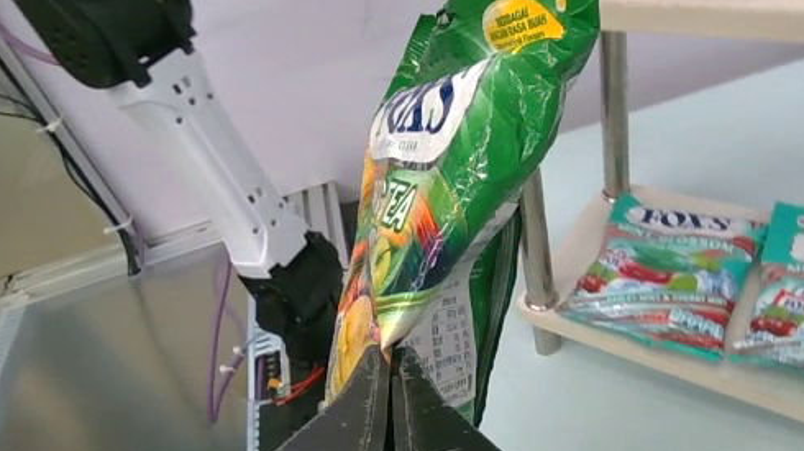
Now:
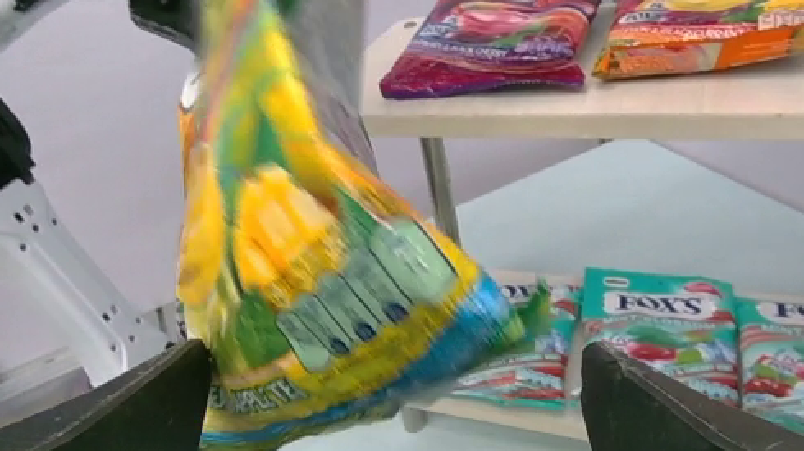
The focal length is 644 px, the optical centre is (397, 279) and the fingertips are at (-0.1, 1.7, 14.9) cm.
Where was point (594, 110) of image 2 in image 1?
out of view
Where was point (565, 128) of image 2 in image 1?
[788, 29]
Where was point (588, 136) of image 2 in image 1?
out of view
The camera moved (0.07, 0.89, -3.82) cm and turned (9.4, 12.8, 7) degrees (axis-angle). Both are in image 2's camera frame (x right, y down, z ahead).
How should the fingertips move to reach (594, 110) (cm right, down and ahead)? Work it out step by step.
Same point in image 1: out of view, so can't triangulate
Depth by eye ≈ 36.5 cm
Right of the camera = (x − centre x) × depth / focal length = (594 − 397) × 36.5 / 644 = 11.2 cm
Down from the camera = (y − centre y) × depth / focal length = (110 − 279) × 36.5 / 644 = -9.6 cm
From the fingertips = (right, down, depth) − fingertips = (11.2, -9.6, 36.5) − (-0.1, 1.7, 14.9) = (11.3, -11.3, 21.6) cm
If I closed now, would that point be between the fingertips? no
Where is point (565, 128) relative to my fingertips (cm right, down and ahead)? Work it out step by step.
Same point in image 1: (788, 29)
Lens distortion: too large to triangulate
Depth by eye ≈ 37.4 cm
Right of the camera = (x − centre x) × depth / focal length = (565 − 397) × 37.4 / 644 = 9.8 cm
Down from the camera = (y − centre y) × depth / focal length = (128 − 279) × 37.4 / 644 = -8.8 cm
From the fingertips = (right, down, depth) − fingertips = (9.8, -8.8, 37.4) − (-0.1, 1.7, 14.9) = (9.9, -10.5, 22.5) cm
If I closed now, would that point be between the fingertips? no
